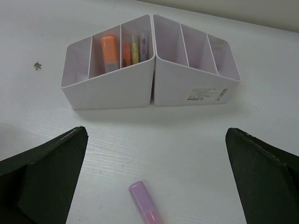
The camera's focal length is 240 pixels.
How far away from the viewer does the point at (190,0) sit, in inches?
22 in.
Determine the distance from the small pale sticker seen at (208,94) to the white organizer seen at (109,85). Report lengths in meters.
0.17 m.
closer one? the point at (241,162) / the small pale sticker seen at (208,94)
The point at (241,162).
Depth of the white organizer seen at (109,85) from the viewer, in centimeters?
36 cm.
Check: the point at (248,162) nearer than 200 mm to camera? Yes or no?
Yes.
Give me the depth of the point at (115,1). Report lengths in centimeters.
58 cm.
